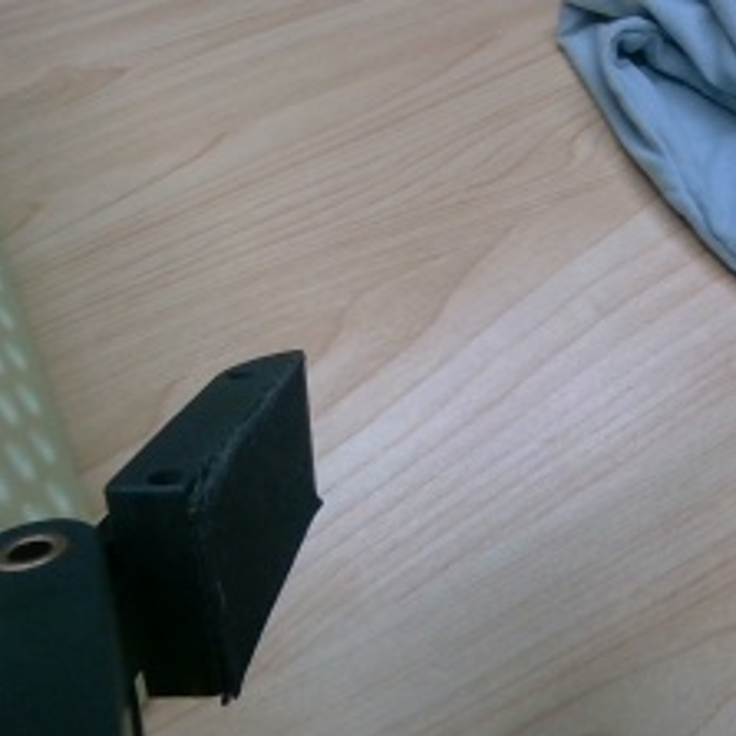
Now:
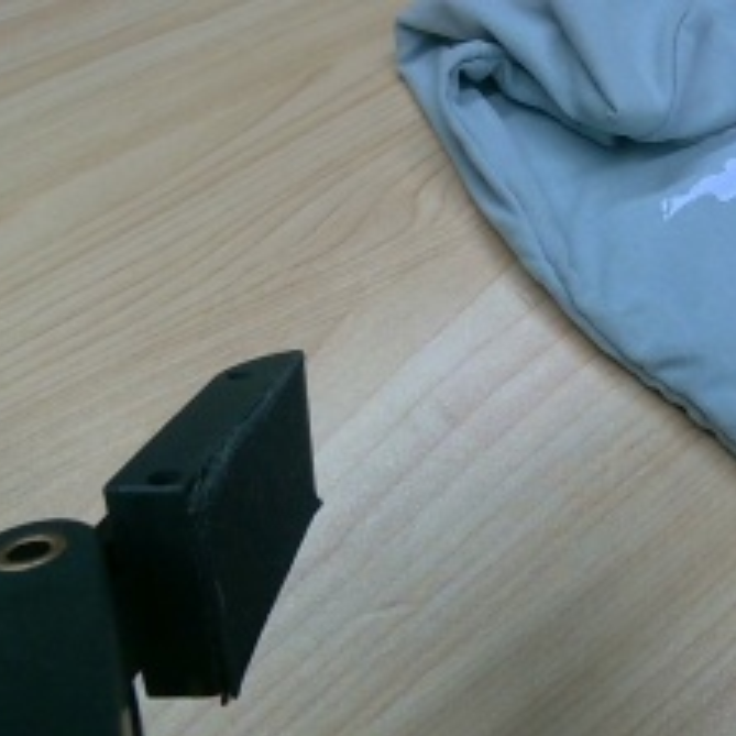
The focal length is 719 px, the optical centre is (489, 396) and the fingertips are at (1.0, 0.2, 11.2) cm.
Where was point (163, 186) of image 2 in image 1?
[359, 119]
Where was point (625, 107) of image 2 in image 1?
out of view
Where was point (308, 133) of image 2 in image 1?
[481, 86]
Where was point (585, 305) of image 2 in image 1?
[720, 230]
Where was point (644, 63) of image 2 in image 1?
out of view
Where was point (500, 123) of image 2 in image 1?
[650, 86]
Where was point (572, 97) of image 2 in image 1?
[716, 67]
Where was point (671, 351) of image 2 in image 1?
out of view
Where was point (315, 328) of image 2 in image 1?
[487, 235]
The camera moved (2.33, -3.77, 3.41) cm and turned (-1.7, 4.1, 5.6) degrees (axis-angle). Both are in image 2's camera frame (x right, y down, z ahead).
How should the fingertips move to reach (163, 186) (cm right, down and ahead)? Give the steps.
In image 1: (359, 119)
Lens distortion: small
With the camera's turn undone = (359, 119) rotated by (1.7, -4.1, -5.6) degrees = (275, 106)
Parallax in x = 275 - 163 = 112 px
Pixels from centre = 275 - 489 = -214 px
Depth = (focal length × move right - pixels from centre × move ahead) / parallax = (719 × 2.33 - (-214) × 3.41) / 112 = (1675.27 - (-729.74)) / 112 = 2405.01 / 112 = 21.5 cm
Right of the camera = (x - centre x) × depth / focal length = (163 - 489) × 21.5 / 719 = -9.7 cm
Down from the camera = (y - centre y) × depth / focal length = (186 - 396) × 21.5 / 719 = -6.3 cm
Offset = (right, down, depth) - fingertips = (-9.7, -6.3, 21.5) - (1.0, 0.2, 11.2) = (-10.7, -6.5, 10.3) cm
Between the fingers? no
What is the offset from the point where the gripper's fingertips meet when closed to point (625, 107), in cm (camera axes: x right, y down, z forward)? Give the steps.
In image 1: out of view, so can't triangulate
Depth by eye ≈ 19.1 cm
Right of the camera = (x - centre x) × depth / focal length = (625 - 489) × 19.1 / 719 = 3.6 cm
Down from the camera = (y - centre y) × depth / focal length = (107 - 396) × 19.1 / 719 = -7.7 cm
Offset = (right, down, depth) - fingertips = (3.6, -7.7, 19.1) - (1.0, 0.2, 11.2) = (2.6, -7.9, 7.9) cm
Between the fingers? no
